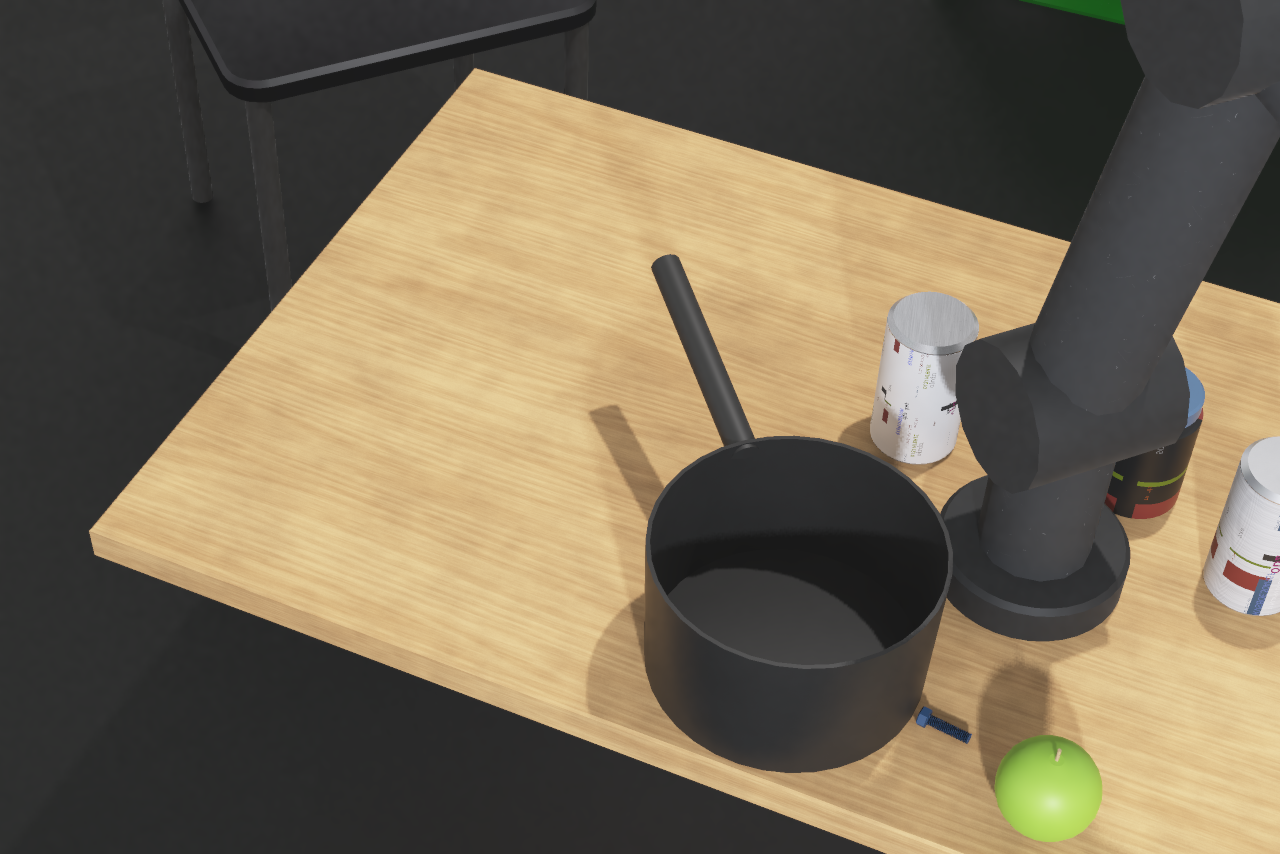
dist the can seen at (920, 377) to point (1024, 757):
0.31 m.
the can seen at (920, 377) z-depth:
1.52 m.
the pot seen at (786, 584) depth (from camera):
1.50 m.
camera depth of the bolt seen at (941, 725):
1.41 m.
estimated depth of point (1017, 75):
3.11 m.
